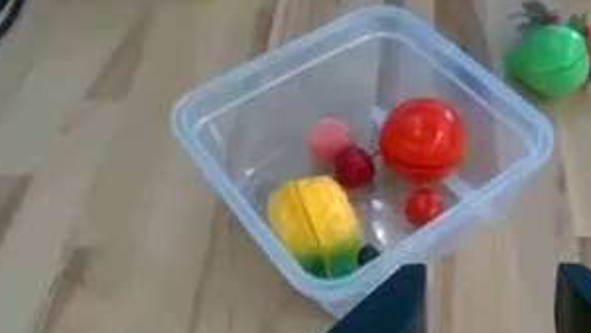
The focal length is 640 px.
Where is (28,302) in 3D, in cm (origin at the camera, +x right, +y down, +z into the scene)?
(-14.6, 7.7, 39.8)

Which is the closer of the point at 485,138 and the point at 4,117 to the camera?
the point at 485,138

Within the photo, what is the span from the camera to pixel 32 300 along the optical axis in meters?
0.40

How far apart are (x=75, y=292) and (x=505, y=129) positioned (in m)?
0.27

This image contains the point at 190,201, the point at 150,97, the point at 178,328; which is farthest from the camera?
the point at 150,97

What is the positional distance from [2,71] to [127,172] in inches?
6.41

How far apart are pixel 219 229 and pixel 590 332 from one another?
340mm

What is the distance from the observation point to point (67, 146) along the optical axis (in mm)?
473

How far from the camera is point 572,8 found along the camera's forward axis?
0.50 metres

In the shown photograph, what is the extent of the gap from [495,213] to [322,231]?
4.36 inches

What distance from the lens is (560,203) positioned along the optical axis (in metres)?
0.38

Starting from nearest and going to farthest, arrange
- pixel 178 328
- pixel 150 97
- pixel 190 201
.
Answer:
pixel 178 328
pixel 190 201
pixel 150 97

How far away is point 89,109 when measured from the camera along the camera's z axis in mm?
499

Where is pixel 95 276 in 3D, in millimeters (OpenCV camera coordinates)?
(-112, 64, 401)

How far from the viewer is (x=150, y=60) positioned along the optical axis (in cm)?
52.9

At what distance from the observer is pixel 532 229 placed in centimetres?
37.0

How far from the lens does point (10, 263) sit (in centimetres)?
41.7

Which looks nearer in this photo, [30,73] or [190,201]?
[190,201]

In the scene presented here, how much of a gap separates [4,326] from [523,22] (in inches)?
16.36

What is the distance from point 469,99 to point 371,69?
84 mm

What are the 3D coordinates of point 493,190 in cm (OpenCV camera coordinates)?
(10.2, 1.2, 31.6)

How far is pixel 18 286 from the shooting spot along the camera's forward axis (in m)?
0.41
